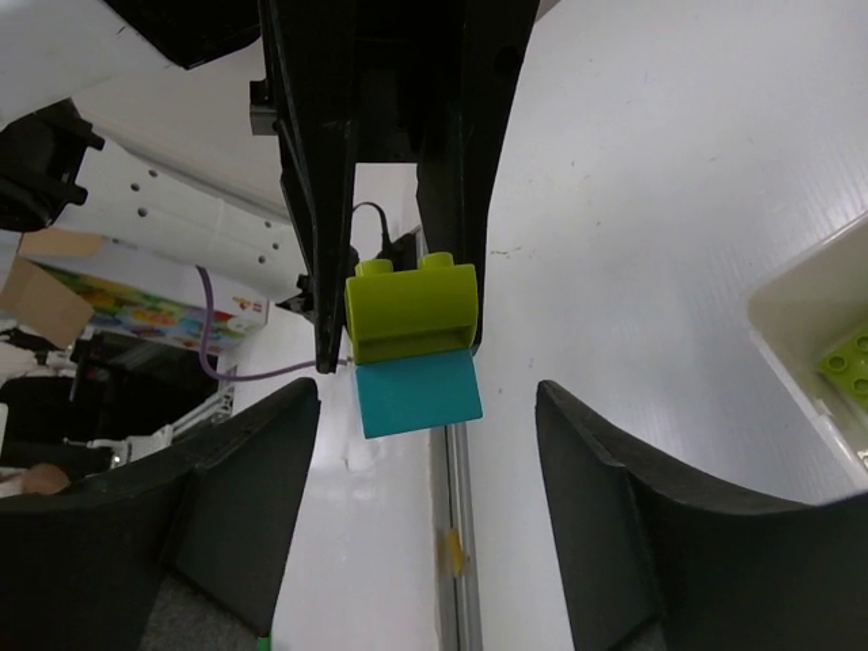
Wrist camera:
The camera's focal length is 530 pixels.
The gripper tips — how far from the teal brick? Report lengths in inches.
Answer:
0.2
